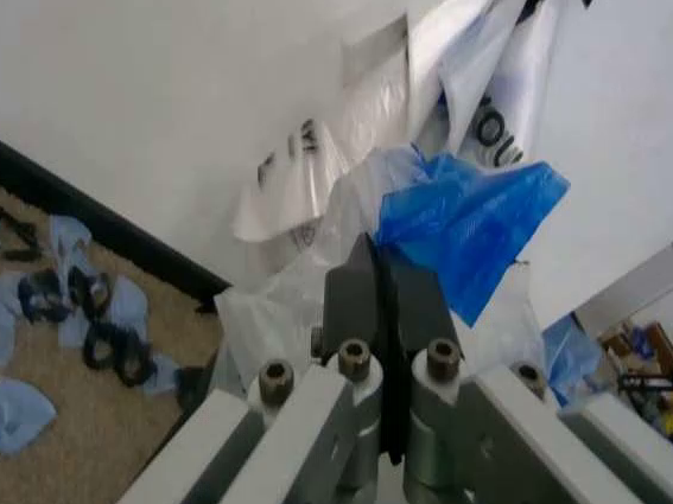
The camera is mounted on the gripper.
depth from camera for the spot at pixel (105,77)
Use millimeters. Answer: 432 millimeters
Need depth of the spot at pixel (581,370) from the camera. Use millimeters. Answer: 1083 millimeters
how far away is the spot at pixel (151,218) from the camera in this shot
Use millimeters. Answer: 541 millimeters
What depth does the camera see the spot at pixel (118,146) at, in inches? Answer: 18.9 inches
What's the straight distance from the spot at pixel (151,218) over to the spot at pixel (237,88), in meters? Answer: 0.202 meters
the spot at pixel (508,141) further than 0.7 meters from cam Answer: Nope
